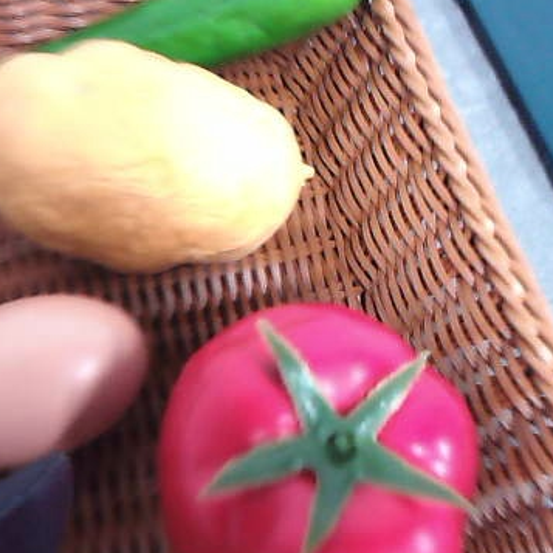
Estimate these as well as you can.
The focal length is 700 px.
**Question:** Camera stays still; the pale egg-like fruit at (24,377) moves. Right or left to be horizontally centred?
**Answer:** right

**Question:** Across the image, toward the tomato at (318,471), which way does the pale egg-like fruit at (24,377) need to go? Left or right?
**Answer:** right

**Question:** To increase the distance from the tomato at (318,471), which vertical direction in the image should the gripper take?
**Answer:** up

**Question:** Toward the pale egg-like fruit at (24,377), does the tomato at (318,471) need to move up or down in the image?
**Answer:** up

